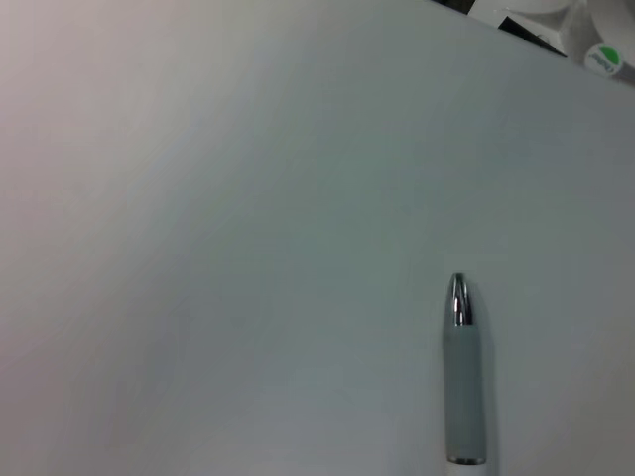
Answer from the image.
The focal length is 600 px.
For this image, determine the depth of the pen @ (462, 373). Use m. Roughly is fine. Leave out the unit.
0.19

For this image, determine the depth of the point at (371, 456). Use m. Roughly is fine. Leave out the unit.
0.19

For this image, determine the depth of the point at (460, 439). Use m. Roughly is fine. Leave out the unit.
0.19

